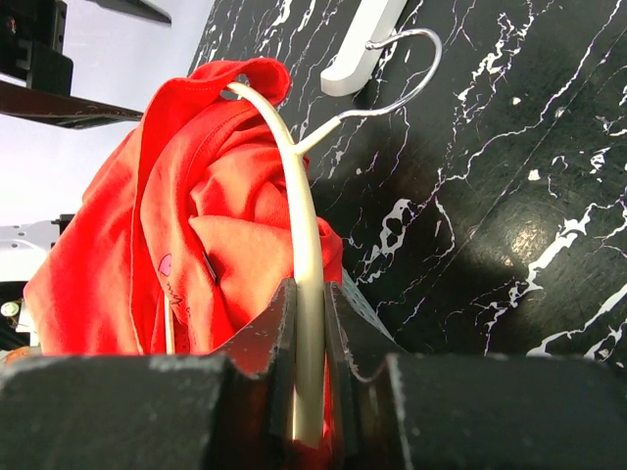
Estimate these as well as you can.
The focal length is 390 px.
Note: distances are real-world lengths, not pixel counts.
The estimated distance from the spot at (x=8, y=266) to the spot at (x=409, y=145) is 17.9 in.
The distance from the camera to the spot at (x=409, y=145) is 11.1 in.
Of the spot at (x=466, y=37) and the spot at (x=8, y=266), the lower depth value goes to the spot at (x=466, y=37).
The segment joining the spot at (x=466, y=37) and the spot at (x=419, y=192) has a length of 4.3 in.
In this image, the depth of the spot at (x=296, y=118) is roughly 15.5 in.
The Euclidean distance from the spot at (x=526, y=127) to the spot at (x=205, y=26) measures 22.7 in.
